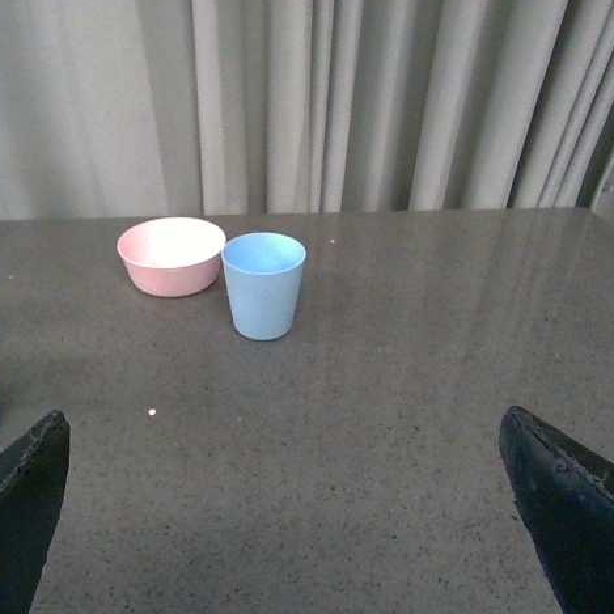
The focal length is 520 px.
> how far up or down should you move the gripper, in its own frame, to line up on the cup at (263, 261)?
Down: 5.8 inches.
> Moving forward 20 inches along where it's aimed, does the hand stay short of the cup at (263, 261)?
No.
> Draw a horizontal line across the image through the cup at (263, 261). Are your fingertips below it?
Yes.
